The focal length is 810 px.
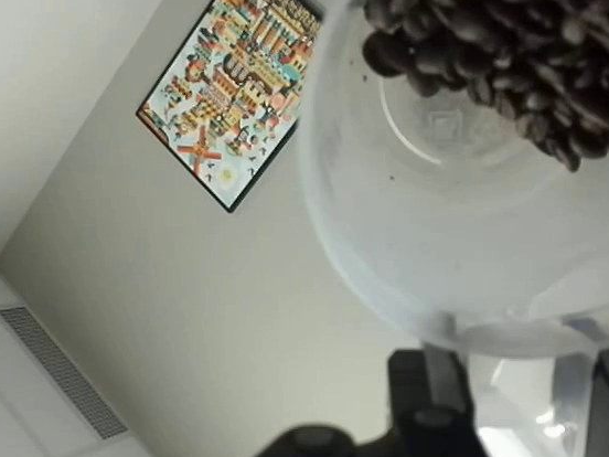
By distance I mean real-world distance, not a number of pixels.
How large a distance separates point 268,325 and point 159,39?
953 millimetres

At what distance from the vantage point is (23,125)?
2542 millimetres

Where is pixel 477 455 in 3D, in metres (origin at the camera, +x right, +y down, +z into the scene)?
(0.025, 0.033, 0.115)

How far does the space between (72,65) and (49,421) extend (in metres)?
1.12

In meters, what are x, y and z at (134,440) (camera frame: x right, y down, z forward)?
(-0.586, 0.735, 2.794)

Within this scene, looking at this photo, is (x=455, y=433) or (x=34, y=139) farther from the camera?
(x=34, y=139)

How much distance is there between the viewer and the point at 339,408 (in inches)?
96.27

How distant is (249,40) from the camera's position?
2.46 metres

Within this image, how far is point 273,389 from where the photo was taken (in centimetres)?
255.0

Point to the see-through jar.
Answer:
(535, 208)

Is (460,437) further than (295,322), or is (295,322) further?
(295,322)

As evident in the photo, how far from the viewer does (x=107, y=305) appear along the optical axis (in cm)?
283.6

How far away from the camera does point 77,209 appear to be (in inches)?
111.98

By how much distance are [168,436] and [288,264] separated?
2.588 feet

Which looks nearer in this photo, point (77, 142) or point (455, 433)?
point (455, 433)

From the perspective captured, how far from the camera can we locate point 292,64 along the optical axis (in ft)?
7.89

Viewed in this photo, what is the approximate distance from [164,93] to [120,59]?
16.9 centimetres

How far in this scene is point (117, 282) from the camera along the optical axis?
2804 mm
